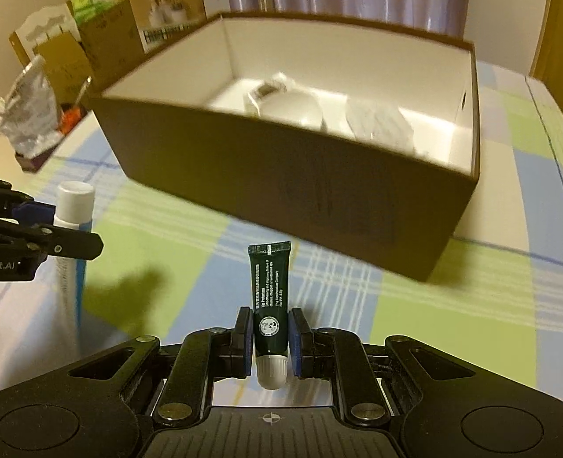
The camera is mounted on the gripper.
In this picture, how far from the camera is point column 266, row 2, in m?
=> About 1.229 meters.
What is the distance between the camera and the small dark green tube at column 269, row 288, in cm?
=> About 12.1 centimeters.
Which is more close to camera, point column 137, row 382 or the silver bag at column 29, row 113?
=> Point column 137, row 382.
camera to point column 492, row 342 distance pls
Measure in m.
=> About 0.205 meters.
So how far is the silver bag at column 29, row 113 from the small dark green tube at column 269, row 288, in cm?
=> About 121.4 centimeters.
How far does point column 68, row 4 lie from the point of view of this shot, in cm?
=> About 99.1 centimeters.
